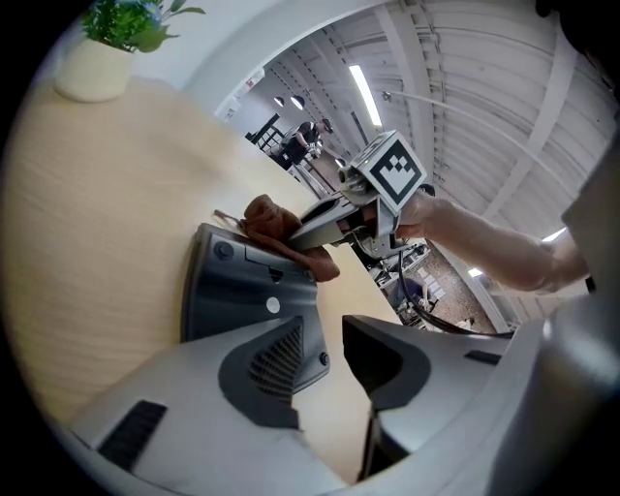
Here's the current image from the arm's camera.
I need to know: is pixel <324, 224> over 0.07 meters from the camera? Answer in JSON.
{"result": true}
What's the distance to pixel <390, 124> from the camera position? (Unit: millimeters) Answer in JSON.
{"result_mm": 2475}
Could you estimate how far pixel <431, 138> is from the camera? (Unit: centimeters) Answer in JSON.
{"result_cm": 191.7}
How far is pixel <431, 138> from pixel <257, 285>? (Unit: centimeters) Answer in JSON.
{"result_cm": 339.6}
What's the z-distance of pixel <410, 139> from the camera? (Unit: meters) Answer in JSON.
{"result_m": 2.404}
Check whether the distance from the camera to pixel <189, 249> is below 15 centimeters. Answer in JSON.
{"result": true}
